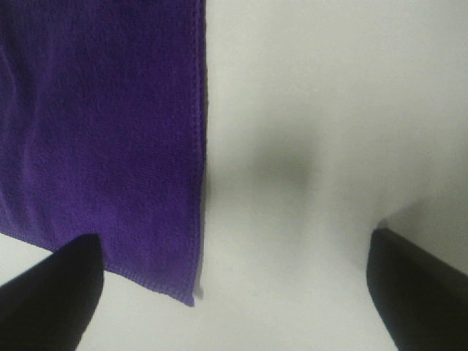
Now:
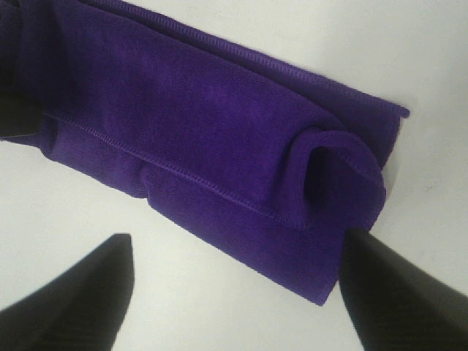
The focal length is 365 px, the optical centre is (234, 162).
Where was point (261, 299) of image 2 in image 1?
out of view
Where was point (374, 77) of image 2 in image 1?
out of view
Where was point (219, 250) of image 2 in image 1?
out of view
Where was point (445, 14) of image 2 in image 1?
out of view
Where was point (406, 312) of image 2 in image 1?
on the gripper
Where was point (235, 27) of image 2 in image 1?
out of view
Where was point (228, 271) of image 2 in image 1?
out of view
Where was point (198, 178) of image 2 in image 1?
out of view
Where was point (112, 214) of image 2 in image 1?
out of view
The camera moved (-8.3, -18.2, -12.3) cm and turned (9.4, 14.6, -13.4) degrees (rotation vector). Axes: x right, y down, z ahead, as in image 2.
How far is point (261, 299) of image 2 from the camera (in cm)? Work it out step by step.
Same point in image 1: out of view, so can't triangulate
Depth ≈ 25.9 cm
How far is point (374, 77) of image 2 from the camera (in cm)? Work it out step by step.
Same point in image 1: out of view, so can't triangulate
Depth ≈ 23.6 cm
